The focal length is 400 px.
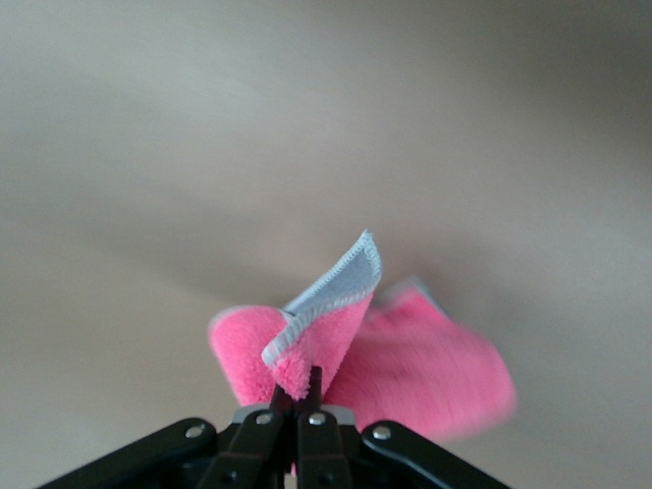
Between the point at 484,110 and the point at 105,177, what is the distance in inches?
11.87

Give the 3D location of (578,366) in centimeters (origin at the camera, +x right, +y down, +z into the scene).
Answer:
(20.3, 9.8, 31.8)

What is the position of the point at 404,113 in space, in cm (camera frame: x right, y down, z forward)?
(5.7, -9.9, 29.2)

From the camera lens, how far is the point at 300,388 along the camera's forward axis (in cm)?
13.8

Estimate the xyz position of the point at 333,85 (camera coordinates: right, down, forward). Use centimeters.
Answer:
(0.4, -12.0, 29.3)

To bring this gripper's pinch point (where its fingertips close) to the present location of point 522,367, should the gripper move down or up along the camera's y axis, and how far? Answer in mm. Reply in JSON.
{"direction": "down", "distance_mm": 40}

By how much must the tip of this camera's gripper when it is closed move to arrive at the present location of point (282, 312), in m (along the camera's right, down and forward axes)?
(-0.012, -0.027, 0.030)

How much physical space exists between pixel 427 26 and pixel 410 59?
0.025 m

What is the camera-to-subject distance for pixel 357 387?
0.617 feet

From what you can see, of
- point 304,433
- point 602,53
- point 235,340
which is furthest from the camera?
point 602,53

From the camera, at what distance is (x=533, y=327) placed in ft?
1.032

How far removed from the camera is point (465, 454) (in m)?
0.339

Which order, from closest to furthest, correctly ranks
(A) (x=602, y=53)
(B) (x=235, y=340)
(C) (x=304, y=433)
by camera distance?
(C) (x=304, y=433) < (B) (x=235, y=340) < (A) (x=602, y=53)

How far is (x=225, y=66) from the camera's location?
0.296 m

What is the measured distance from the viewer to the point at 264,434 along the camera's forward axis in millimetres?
110

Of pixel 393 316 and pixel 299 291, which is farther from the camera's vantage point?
pixel 299 291

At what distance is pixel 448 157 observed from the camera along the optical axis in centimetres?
29.6

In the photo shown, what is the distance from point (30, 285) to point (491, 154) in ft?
1.315

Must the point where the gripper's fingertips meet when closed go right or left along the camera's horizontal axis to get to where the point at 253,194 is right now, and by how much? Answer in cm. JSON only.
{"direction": "left", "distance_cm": 4.9}

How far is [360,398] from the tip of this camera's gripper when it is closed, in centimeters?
3.4

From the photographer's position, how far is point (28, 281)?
342 millimetres

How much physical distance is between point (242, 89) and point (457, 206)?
7.34 inches

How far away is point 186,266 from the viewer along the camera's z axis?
12.86 inches

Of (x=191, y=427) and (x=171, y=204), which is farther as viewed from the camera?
(x=171, y=204)

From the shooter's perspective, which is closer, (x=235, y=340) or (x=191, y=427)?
(x=191, y=427)

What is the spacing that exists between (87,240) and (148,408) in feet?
0.520

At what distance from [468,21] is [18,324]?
44.8 cm
